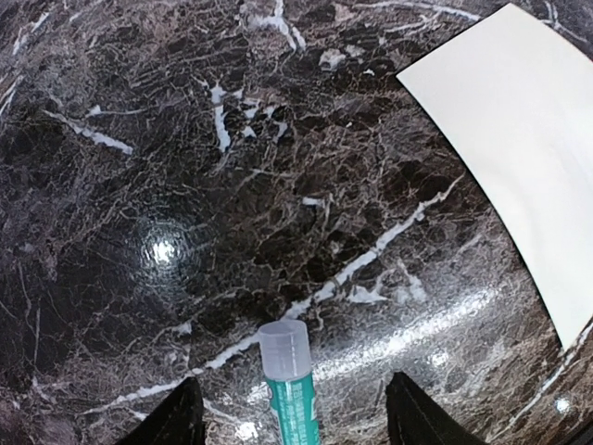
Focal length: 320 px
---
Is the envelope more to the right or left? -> right
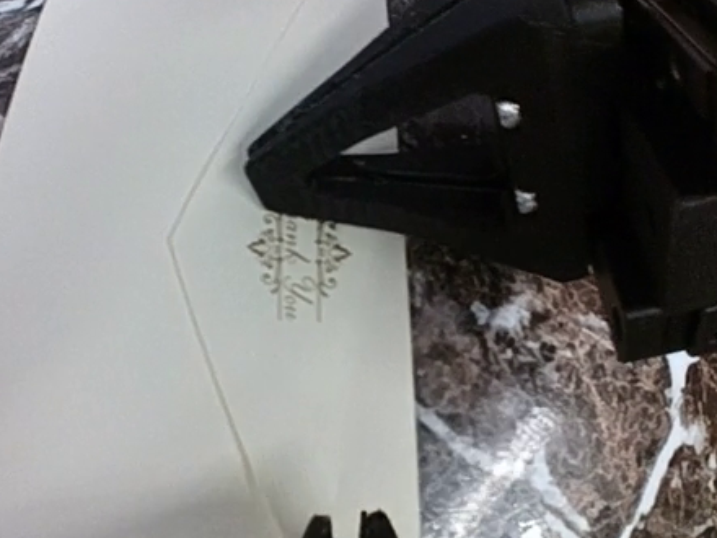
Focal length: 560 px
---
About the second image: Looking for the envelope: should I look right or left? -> left
